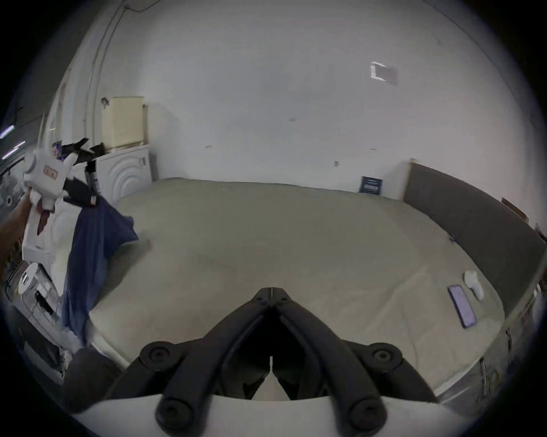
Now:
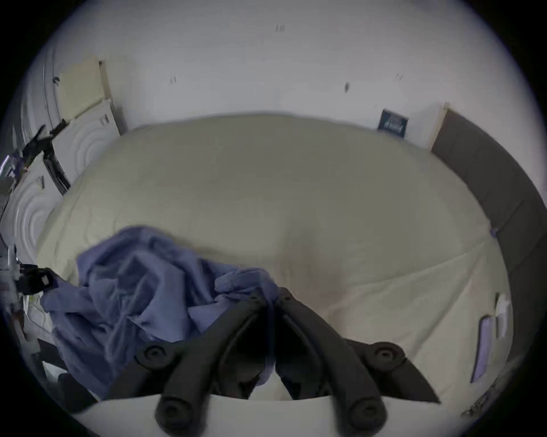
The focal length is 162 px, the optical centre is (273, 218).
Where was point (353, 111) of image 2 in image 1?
[340, 180]
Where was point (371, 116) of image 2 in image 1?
[353, 183]
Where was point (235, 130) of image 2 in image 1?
[261, 195]
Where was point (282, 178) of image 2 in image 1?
[300, 224]
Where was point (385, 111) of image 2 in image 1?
[364, 177]
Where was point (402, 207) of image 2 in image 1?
[370, 235]
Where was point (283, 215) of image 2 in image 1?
[305, 240]
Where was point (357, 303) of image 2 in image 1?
[348, 273]
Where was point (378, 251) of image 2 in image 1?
[355, 253]
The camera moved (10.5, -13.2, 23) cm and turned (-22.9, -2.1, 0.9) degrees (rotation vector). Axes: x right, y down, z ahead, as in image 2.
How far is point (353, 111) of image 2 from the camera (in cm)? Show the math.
In image 1: (340, 180)
Lens distortion: too large to triangulate
Depth ≈ 64.9 cm
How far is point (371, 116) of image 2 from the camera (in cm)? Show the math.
In image 1: (353, 183)
Lens distortion: too large to triangulate
Depth ≈ 64.1 cm
